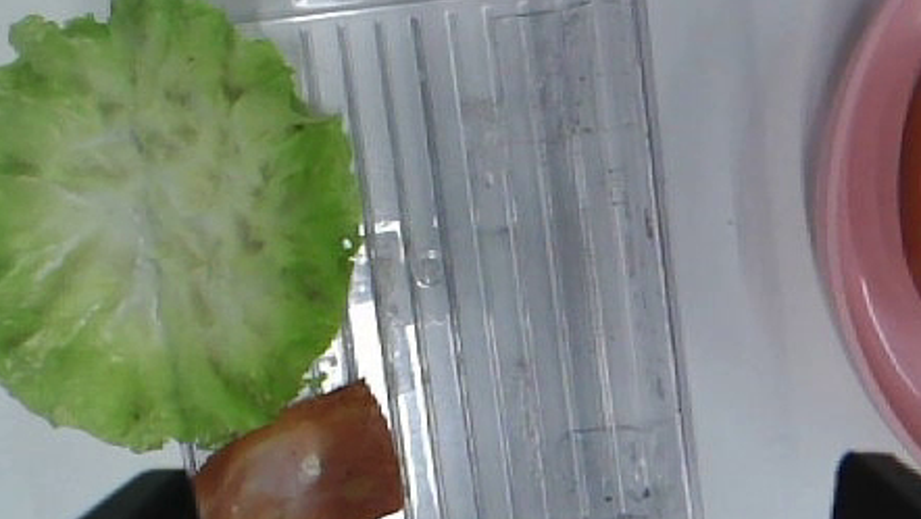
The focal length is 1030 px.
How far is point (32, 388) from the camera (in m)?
0.244
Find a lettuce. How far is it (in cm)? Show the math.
Location: (140, 230)
Endpoints: (48, 418), (240, 34)
Size in pixels = √((240 − 48)² + (418 − 34)²) = 429 px
True size ≈ 11.2 cm
Distance = focal length × true size / size in pixels = 1030 × 11.2 / 429 = 26.9 cm
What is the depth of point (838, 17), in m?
0.311
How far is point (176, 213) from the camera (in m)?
0.262
